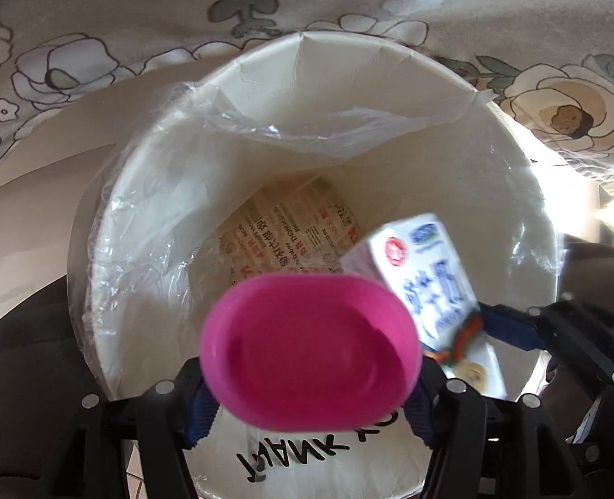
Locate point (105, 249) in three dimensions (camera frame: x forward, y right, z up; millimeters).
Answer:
(70, -63, 1)

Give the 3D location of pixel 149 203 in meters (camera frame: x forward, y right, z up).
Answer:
(0.085, -0.056, 0.017)

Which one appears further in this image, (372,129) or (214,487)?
(372,129)

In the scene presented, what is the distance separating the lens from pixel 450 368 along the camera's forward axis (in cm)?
11.6

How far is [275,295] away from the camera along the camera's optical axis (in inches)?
2.93

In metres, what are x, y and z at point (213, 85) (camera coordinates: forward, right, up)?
(0.072, -0.030, 0.052)

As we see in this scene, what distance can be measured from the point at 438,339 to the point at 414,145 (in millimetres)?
117

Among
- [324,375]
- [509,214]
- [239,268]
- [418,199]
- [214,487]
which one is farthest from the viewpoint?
[239,268]

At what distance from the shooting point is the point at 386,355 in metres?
0.073

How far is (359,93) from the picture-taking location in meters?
0.109

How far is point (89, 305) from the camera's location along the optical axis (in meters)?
0.069

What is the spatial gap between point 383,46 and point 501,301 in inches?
6.86

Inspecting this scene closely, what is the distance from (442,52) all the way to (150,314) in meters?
0.168

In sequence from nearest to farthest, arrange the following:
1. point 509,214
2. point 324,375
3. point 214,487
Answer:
1. point 324,375
2. point 214,487
3. point 509,214

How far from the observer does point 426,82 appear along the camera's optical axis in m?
0.095

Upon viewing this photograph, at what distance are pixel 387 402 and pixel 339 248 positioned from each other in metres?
0.310

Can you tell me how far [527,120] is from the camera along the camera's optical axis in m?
0.105

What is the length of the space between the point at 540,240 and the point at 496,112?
0.265 feet

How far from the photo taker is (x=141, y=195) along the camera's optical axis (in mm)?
78

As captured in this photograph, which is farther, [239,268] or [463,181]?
[239,268]

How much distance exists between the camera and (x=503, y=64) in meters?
0.074

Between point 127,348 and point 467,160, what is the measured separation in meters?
0.187

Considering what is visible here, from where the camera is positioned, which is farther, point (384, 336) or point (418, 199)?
point (418, 199)
